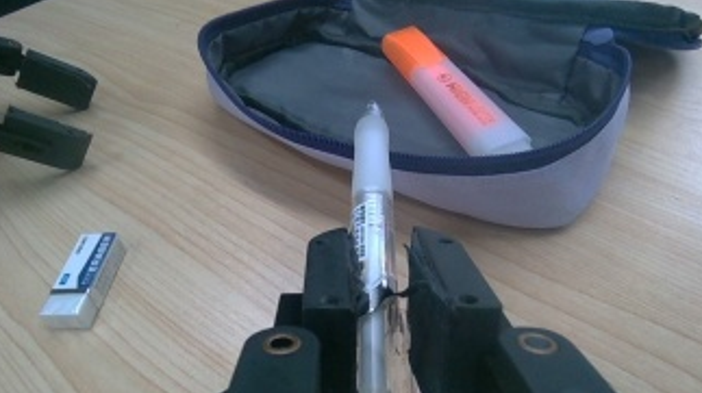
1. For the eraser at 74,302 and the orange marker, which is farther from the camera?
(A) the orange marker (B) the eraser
(A) the orange marker
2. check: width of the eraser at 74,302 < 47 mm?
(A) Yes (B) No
(A) Yes
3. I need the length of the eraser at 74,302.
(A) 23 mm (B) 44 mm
(B) 44 mm
